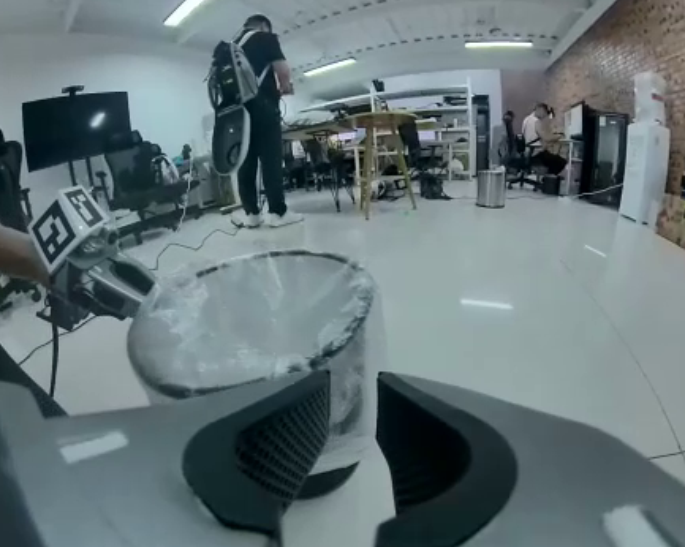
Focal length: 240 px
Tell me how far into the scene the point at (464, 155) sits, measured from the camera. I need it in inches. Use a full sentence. From the lens, the point at (464, 155) is about 156.5 inches away.
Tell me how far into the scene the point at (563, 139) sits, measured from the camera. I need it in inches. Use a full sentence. From the lens, the point at (563, 139) is about 84.5 inches away.
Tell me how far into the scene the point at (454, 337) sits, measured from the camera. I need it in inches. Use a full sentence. From the lens, the point at (454, 337) is about 19.5 inches away.
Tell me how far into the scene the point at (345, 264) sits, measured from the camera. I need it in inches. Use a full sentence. From the lens, the point at (345, 264) is about 10.5 inches away.
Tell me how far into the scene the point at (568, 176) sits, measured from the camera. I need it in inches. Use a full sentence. From the lens, the point at (568, 176) is about 84.8 inches away.
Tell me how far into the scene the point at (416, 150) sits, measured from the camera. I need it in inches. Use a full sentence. From the lens, the point at (416, 150) is about 126.7 inches away.
